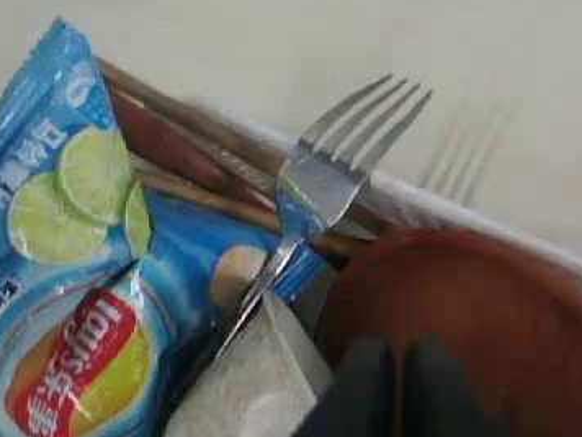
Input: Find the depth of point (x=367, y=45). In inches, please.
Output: 13.7
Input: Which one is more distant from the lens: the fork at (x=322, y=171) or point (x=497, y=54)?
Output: point (x=497, y=54)
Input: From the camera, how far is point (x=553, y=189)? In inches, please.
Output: 12.2
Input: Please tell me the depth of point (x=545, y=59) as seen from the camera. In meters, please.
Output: 0.320
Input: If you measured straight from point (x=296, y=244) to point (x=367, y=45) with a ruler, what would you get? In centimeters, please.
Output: 11.9
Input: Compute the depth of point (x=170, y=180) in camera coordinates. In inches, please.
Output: 10.2
